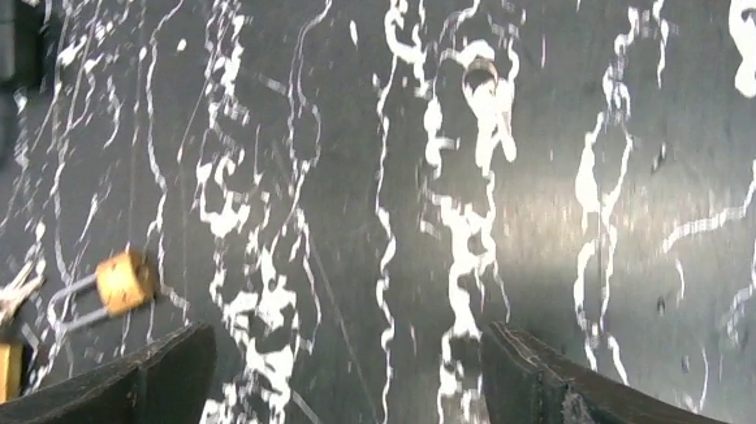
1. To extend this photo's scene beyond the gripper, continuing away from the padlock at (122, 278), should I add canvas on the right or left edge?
right
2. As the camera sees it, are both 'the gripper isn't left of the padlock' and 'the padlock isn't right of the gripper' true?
yes
